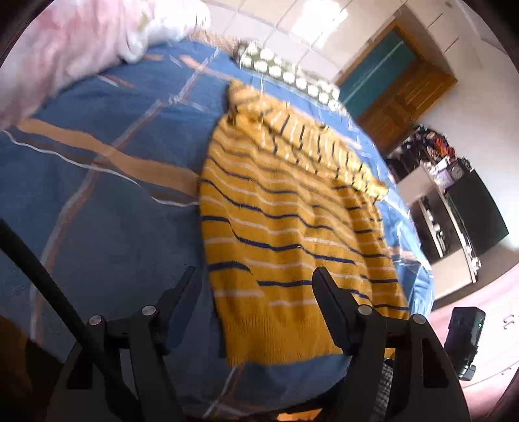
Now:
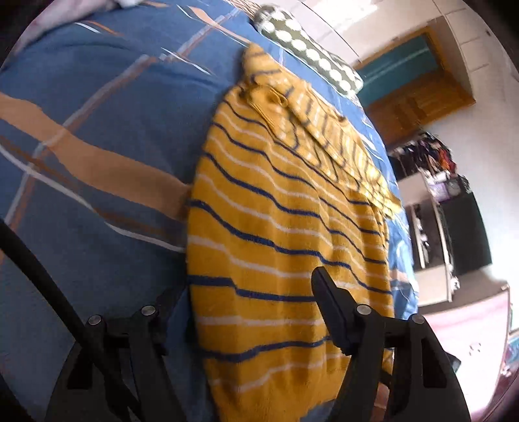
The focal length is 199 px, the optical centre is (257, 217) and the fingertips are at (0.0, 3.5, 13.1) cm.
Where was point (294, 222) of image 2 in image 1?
[278, 198]
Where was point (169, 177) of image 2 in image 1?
[187, 171]
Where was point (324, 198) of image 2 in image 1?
[304, 185]
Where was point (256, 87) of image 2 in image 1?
[238, 114]
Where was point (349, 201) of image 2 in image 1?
[332, 188]
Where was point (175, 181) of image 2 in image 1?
[192, 174]
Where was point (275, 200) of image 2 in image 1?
[262, 185]
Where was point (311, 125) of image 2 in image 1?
[285, 134]
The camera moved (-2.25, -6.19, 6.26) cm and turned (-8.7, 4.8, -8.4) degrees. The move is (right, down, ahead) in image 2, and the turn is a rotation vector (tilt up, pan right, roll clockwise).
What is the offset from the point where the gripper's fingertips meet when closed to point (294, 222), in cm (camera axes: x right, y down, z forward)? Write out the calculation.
In image 1: (278, 198)
Lens distortion: small
Corrected for the turn = (278, 198) rotated by (8.7, -4.8, 8.4) degrees = (266, 169)
Shift in y = 169 − 222 = -53 px
Pixels from centre = 169 − 217 = -48 px
Depth = (focal length × move down − pixels from centre × move ahead) ÷ shift = (199 × (-6.19) − (-48) × 6.26) ÷ (-53) = (-1231.81 − (-300.48)) ÷ (-53) = -931.33 ÷ (-53) = 17.6 cm
Right of the camera = (x − centre x) × depth ÷ focal length = (294 − 257) × 17.6 ÷ 199 = 3.3 cm
Down from the camera = (y − centre y) × depth ÷ focal length = (222 − 217) × 17.6 ÷ 199 = 0.4 cm
Offset = (right, down, depth) − fingertips = (3.3, 0.4, 17.6) − (0.0, 3.5, 13.1) = (3.3, -3.1, 4.5) cm
Is that point where the fingertips would close? no
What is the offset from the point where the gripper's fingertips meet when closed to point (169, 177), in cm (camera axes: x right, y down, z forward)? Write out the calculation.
In image 1: (187, 171)
Lens distortion: small
Corrected for the turn = (187, 171) rotated by (8.7, -4.8, 8.4) degrees = (174, 123)
Shift in y = 123 − 177 = -54 px
Pixels from centre = 123 − 217 = -94 px
Depth = (focal length × move down − pixels from centre × move ahead) ÷ shift = (199 × (-6.19) − (-94) × 6.26) ÷ (-54) = (-1231.81 − (-588.44)) ÷ (-54) = -643.37 ÷ (-54) = 11.9 cm
Right of the camera ≈ -5.7 cm
Down from the camera ≈ -2.6 cm
Offset = (right, down, depth) − fingertips = (-5.7, -2.6, 11.9) − (0.0, 3.5, 13.1) = (-5.7, -6.1, -1.2) cm
Is that point where the fingertips would close? no
